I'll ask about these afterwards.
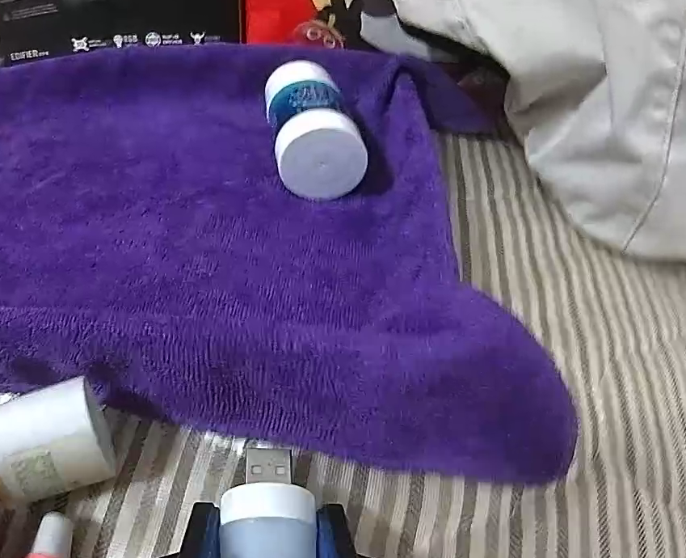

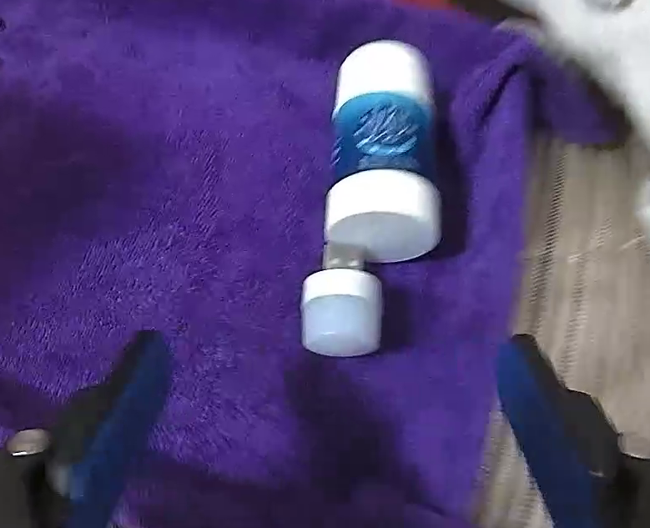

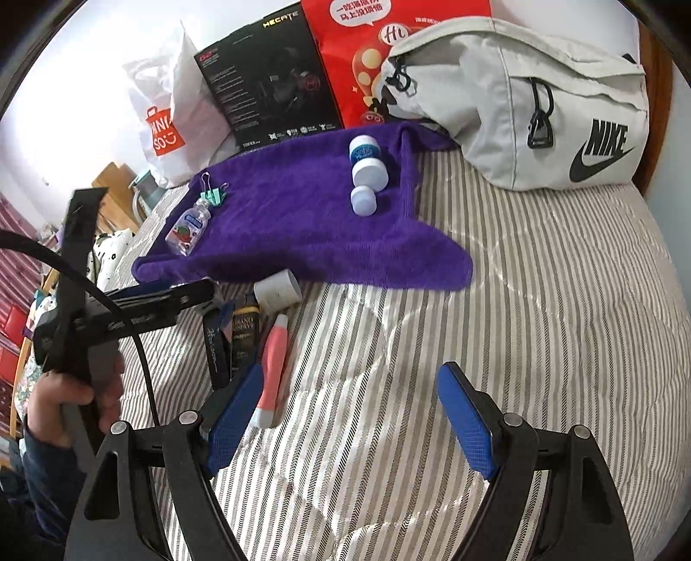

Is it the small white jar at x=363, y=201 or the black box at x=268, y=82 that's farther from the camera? The black box.
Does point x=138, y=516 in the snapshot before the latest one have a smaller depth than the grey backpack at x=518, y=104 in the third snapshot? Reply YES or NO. YES.
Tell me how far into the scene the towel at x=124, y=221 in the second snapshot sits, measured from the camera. Around 0.182 metres.
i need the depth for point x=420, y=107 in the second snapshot Around 0.169 metres.
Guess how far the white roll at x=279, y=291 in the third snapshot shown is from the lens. Around 0.202 metres.
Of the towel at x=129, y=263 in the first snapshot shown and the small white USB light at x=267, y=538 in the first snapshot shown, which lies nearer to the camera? The small white USB light.
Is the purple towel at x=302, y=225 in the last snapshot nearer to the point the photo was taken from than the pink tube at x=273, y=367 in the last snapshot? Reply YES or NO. NO.
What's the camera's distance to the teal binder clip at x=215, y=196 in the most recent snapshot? Around 0.334 metres.
